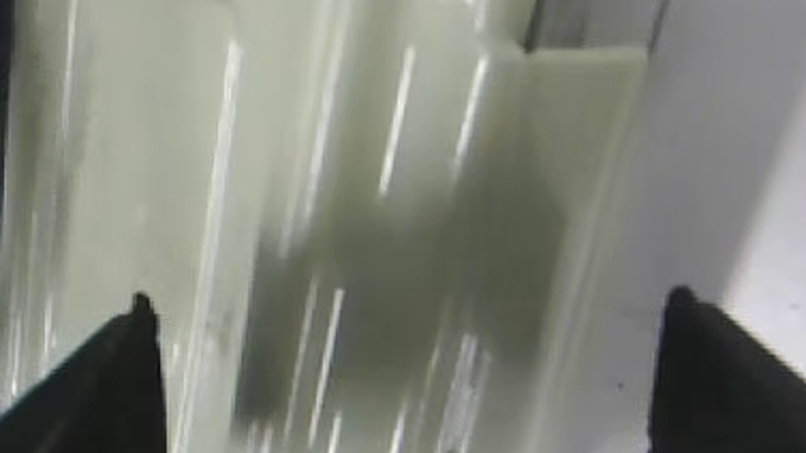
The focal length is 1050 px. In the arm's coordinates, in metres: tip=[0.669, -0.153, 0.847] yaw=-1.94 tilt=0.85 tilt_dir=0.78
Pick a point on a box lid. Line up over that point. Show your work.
Box lid: at (285, 169)
Where the gripper would land: (405, 371)
Error right in the image ≈ -0.012 m
Error up in the image ≈ 0.023 m
Image right, in the arm's axes = (cos(yaw), sin(yaw)) = (cos(-1.94), sin(-1.94)) = (-0.361, -0.933)
Image up, in the arm's axes = (-sin(yaw), cos(yaw)) = (0.933, -0.361)
Move = error right × image right + error up × image up = -0.012 × (-0.361, -0.933) + 0.023 × (0.933, -0.361) = (0.026, 0.003) m
New position = tip + move = (0.669, -0.153) + (0.026, 0.003) = (0.695, -0.150) m
Length of the move = √(0.026² + 0.003²) = 0.026 m
Lined up before moving (within 0.02 m)? 0.026 ≥ 0.02, so no
